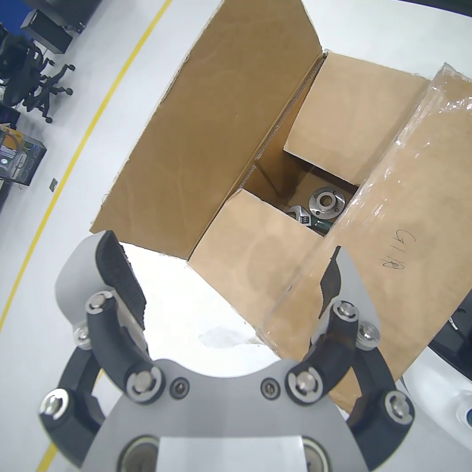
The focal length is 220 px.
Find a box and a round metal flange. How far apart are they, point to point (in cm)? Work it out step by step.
Box: at (220, 127), depth ≈ 22.9 cm
Round metal flange: at (327, 202), depth ≈ 34.8 cm
Difference in the image plane ≈ 18.3 cm
Depth difference = 34.8 − 22.9 = 11.9 cm
Distance = √(difference in the image plane² + depth difference²) = √(18.3² + 11.9²) = 21.8 cm
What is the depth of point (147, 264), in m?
0.518
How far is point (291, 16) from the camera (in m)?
0.200
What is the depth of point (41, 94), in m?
2.071
